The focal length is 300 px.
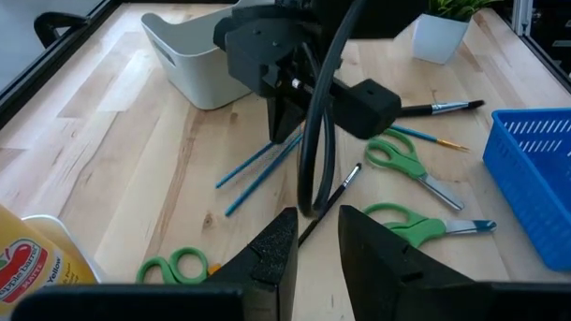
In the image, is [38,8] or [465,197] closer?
[465,197]

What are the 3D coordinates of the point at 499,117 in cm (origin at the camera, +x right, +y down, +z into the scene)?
(20.9, -4.2, 29.1)

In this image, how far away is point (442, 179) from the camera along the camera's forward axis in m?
0.31

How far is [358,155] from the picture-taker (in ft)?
1.09

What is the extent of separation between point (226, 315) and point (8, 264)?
17.1cm

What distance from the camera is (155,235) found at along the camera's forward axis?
275 millimetres

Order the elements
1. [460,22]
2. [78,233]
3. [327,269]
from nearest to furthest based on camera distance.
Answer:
1. [327,269]
2. [78,233]
3. [460,22]

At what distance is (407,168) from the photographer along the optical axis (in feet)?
1.02

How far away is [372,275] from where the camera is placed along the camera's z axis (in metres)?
0.07

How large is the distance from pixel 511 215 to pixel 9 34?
3.29 meters

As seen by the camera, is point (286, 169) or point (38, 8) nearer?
point (286, 169)

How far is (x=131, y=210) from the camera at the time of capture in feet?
0.96

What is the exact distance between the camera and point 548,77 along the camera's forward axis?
431 mm

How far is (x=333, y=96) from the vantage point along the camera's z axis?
247 mm

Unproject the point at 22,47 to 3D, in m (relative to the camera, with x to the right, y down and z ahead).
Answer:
(-1.910, -0.824, 2.236)

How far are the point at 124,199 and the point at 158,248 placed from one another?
0.07 meters

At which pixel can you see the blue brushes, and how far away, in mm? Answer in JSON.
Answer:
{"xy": [263, 178], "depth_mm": 313}

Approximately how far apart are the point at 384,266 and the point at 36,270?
0.606 ft
